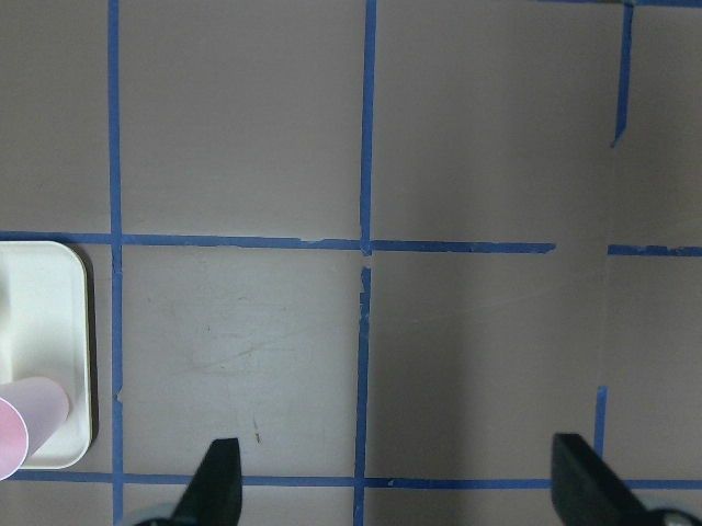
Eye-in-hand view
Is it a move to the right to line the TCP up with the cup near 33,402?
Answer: no
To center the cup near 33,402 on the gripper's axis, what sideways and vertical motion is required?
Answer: left 293 mm, then down 94 mm
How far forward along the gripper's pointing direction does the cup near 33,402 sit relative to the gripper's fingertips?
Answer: approx. 270 mm
